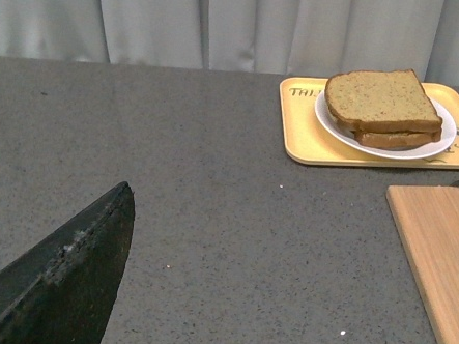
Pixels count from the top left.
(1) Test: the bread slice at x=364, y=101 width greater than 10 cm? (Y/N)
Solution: Y.
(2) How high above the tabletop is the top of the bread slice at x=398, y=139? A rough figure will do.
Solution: Around 4 cm.
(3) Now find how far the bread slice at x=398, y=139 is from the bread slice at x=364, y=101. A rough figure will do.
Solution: Around 7 cm.
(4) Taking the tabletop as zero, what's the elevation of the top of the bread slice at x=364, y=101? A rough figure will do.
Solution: Around 8 cm.
